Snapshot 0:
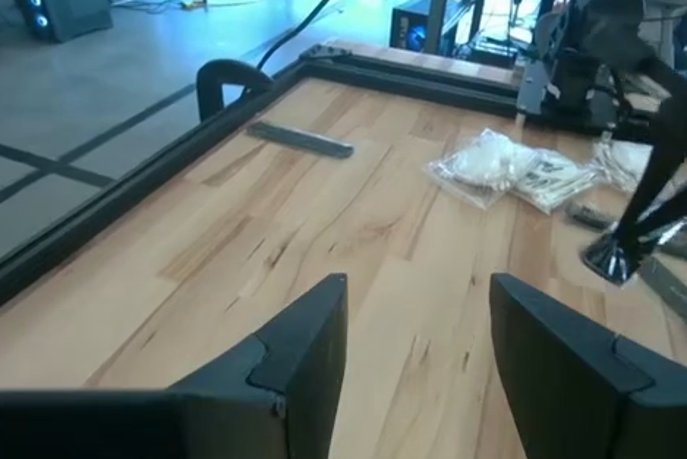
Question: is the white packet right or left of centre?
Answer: right

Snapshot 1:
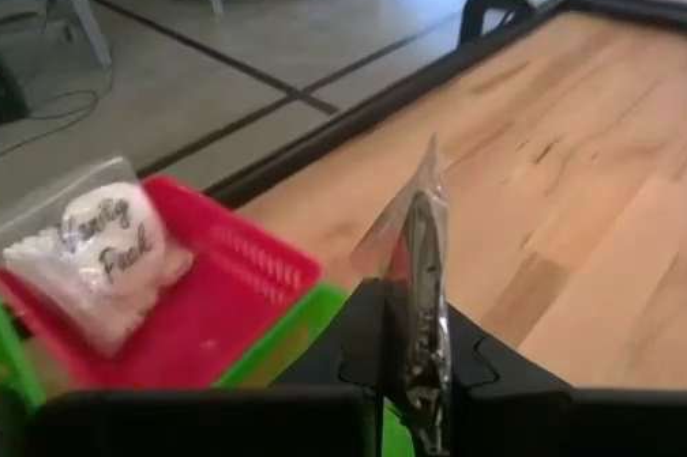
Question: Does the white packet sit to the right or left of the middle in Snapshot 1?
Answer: left

